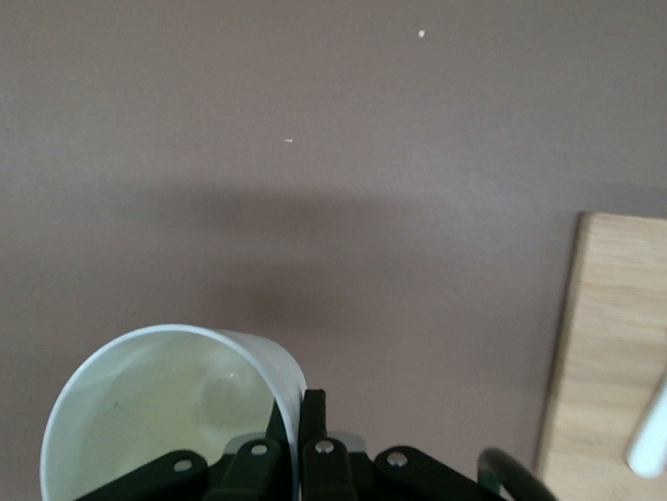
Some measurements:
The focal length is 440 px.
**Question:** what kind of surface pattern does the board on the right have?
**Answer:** It has a light wood grain pattern.

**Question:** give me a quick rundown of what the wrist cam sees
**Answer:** A black gripper is pinching the rim of a white cup-like container at the bottom left, over a plain brownish-grey surface. On the right is part of a light wooden board with a pale rounded object on it, cut off by the frame edge.

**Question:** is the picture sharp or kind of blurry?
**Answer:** A bit soft and blurry

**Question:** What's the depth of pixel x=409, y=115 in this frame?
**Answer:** 32.7 centimetres

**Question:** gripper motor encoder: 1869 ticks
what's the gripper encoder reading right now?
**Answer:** 1869 ticks

